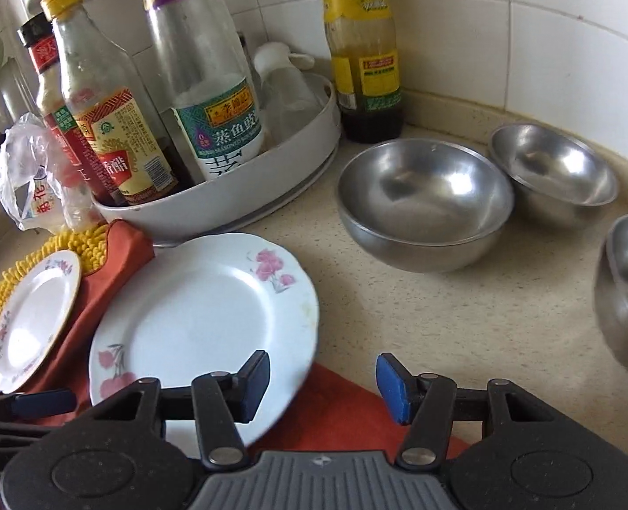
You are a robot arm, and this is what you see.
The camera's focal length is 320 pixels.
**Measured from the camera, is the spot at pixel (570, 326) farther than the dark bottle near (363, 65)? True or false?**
False

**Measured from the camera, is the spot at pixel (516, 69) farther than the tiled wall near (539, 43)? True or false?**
True

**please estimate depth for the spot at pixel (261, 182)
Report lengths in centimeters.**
About 26.0 centimeters

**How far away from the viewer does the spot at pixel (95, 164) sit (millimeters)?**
About 253 millimeters

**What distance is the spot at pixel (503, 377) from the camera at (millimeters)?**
About 157 millimeters

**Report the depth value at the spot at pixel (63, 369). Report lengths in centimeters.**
About 20.1 centimeters

